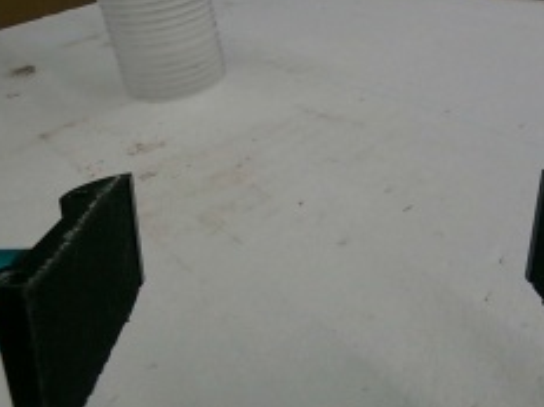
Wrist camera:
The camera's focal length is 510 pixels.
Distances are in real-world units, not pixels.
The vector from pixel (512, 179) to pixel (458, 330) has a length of 3.3in.
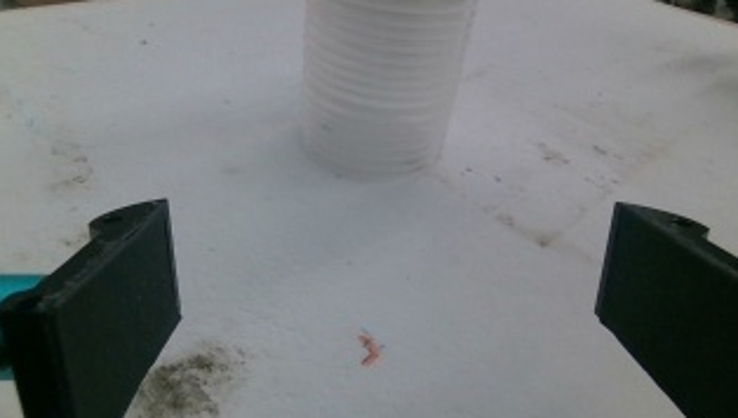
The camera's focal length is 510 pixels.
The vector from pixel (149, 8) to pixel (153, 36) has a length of 2.6in.
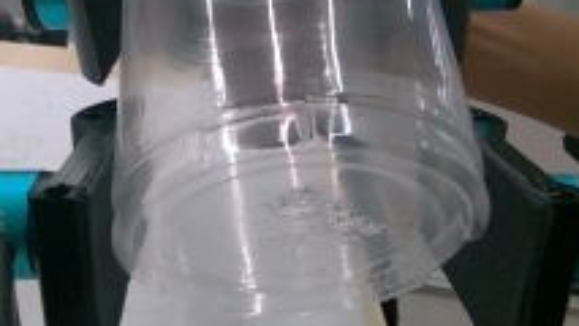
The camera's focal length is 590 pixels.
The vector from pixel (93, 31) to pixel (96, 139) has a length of 1.6in.
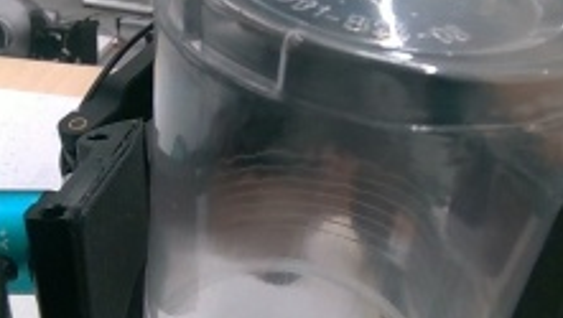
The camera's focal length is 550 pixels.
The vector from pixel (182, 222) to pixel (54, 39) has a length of 77.7in.
